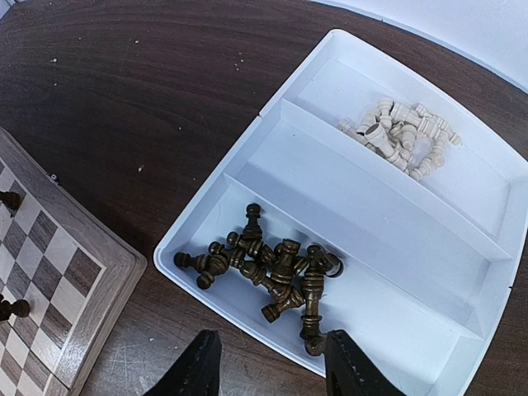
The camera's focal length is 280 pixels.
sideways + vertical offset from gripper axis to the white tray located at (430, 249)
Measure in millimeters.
right 143 mm; down 45 mm
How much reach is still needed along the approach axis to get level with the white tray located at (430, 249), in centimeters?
12.0 cm
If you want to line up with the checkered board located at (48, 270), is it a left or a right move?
left
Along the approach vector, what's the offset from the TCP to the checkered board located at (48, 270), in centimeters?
8.2 cm
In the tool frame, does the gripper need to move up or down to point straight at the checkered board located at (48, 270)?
down
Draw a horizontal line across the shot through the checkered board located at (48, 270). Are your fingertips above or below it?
below
